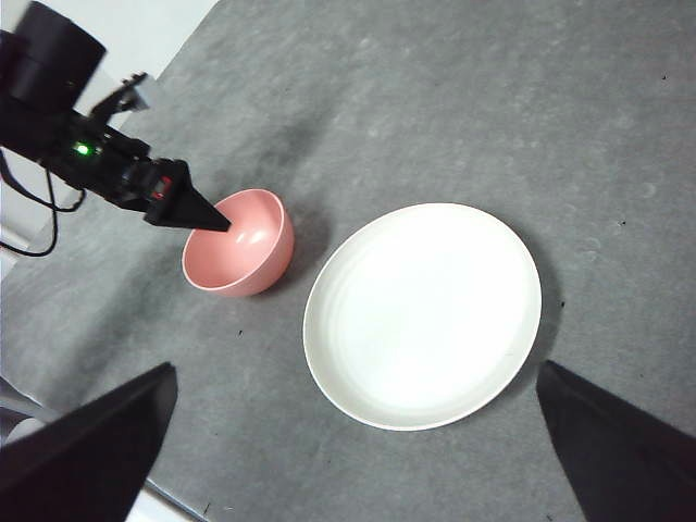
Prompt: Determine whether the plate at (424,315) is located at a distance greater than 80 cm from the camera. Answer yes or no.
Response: no

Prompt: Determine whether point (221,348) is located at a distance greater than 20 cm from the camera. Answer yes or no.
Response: yes

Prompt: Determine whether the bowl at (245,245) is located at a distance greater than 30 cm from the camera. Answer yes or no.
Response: yes

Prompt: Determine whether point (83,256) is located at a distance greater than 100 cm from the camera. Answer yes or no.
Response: no

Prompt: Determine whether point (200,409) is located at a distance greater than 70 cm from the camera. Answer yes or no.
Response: no

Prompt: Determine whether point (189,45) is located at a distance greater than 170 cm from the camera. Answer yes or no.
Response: no

